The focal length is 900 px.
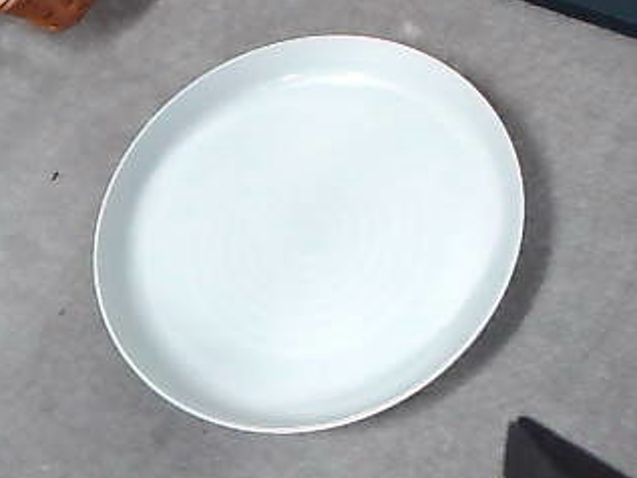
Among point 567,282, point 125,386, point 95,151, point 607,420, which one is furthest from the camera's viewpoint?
point 95,151

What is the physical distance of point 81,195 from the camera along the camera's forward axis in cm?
43.8

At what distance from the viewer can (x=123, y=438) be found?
377mm

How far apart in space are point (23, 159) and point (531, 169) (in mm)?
251

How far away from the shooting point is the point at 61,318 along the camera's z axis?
411 mm

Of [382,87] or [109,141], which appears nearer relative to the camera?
[382,87]

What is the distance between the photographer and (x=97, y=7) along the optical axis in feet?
1.61

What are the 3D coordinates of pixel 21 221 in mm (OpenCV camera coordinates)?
(-149, -9, 441)

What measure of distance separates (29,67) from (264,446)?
257 mm

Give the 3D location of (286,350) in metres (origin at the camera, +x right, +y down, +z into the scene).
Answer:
(-0.013, 0.046, 0.372)

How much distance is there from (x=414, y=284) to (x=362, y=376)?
0.04 meters

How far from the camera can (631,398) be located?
1.106 ft

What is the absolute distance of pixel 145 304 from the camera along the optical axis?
39.5cm

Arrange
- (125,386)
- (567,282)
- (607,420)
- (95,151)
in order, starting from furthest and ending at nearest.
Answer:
(95,151), (125,386), (567,282), (607,420)

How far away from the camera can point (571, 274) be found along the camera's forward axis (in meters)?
0.36

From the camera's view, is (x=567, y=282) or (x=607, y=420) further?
(x=567, y=282)

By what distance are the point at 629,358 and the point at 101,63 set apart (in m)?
0.29

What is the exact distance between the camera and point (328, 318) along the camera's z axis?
374mm

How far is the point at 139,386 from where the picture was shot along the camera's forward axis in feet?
1.26

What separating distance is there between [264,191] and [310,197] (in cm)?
2.2

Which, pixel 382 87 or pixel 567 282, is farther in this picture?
pixel 382 87

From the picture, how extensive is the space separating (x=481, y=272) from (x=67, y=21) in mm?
268

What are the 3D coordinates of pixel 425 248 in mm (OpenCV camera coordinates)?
(43, 4, 377)
